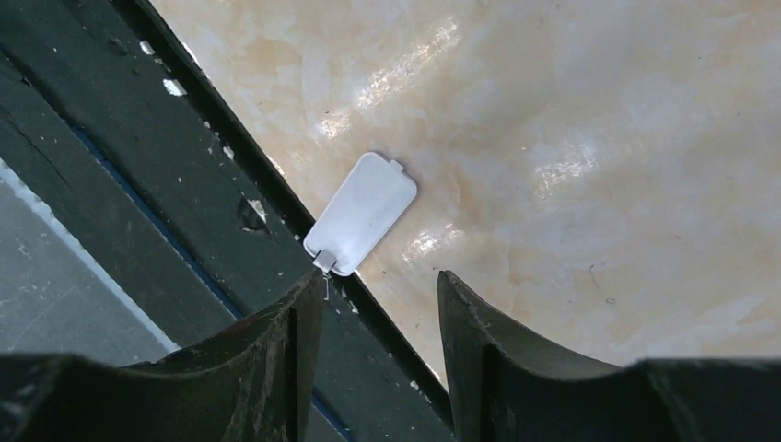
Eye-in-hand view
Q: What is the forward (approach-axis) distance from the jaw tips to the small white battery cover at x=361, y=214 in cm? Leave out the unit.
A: 4
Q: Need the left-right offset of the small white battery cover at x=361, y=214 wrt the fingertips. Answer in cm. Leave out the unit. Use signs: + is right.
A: -1
